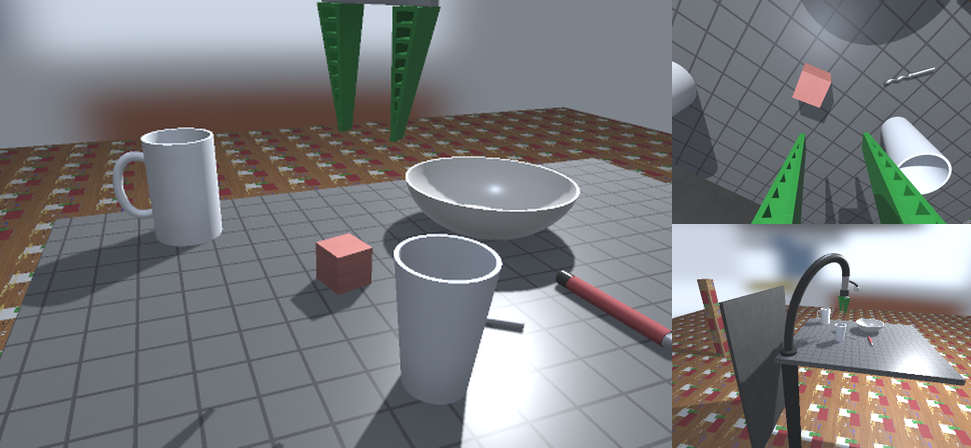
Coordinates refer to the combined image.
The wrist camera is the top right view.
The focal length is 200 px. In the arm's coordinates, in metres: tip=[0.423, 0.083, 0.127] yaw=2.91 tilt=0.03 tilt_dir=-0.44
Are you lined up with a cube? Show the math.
Cube: pixel (813, 85)
Going straight down, the gripper lands at: (830, 80)
Offset right in the image ≈ -0.023 m
Offset up in the image ≈ 0.007 m (as if seen from straight overhead; perspective puts the point's pixel below the landing spot)
Image right, in the arm's axes = (cos(yaw), sin(yaw)) = (cos(2.91), sin(2.91)) = (-0.973, 0.230)
Image up, in the arm's axes = (-sin(yaw), cos(yaw)) = (-0.230, -0.973)
Move = offset right × image right + offset up × image up = -0.023 × (-0.973, 0.230) + 0.007 × (-0.230, -0.973) = (0.021, -0.012) m
New position = tip + move = (0.423, 0.083) + (0.021, -0.012) = (0.444, 0.071) m
Length of the move = √(0.021² + (-0.012)²) = 0.024 m
Lined up (within 0.02 m)? 0.024 ≥ 0.02, so no
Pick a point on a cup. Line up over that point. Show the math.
Cup: pixel (912, 145)
Going straight down, the gripper lands at: (830, 80)
Offset right in the image ≈ 0.096 m
Offset up in the image ≈ -0.052 m
Image right, in the arm's axes = (cos(yaw), sin(yaw)) = (cos(2.91), sin(2.91)) = (-0.973, 0.230)
Image up, in the arm's axes = (-sin(yaw), cos(yaw)) = (-0.230, -0.973)
Move = offset right × image right + offset up × image up = 0.096 × (-0.973, 0.230) + (-0.052) × (-0.230, -0.973) = (-0.081, 0.073) m
New position = tip + move = (0.423, 0.083) + (-0.081, 0.073) = (0.342, 0.156) m
Length of the move = √((-0.081)² + 0.073²) = 0.109 m
Lined up before moving (within 0.02 m)? 0.109 ≥ 0.02, so no
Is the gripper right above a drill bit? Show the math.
Drill bit: pixel (911, 74)
Going straight down, the gripper lands at: (830, 80)
Offset right in the image ≈ 0.112 m
Offset up in the image ≈ 0.009 m
Image right, in the arm's axes = (cos(yaw), sin(yaw)) = (cos(2.91), sin(2.91)) = (-0.973, 0.230)
Image up, in the arm's axes = (-sin(yaw), cos(yaw)) = (-0.230, -0.973)
Move = offset right × image right + offset up × image up = 0.112 × (-0.973, 0.230) + 0.009 × (-0.230, -0.973) = (-0.111, 0.017) m
New position = tip + move = (0.423, 0.083) + (-0.111, 0.017) = (0.312, 0.100) m
Length of the move = √((-0.111)² + 0.017²) = 0.112 m
Lined up (within 0.02 m)? 0.112 ≥ 0.02, so no
